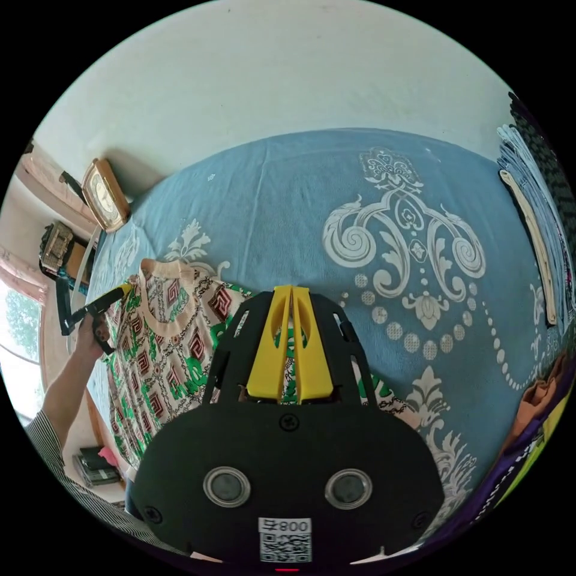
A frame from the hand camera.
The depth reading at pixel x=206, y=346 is 0.204 m.
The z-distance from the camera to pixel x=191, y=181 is 0.360 m.
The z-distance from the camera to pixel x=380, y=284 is 0.169 m.
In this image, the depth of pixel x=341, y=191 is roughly 0.216 m.
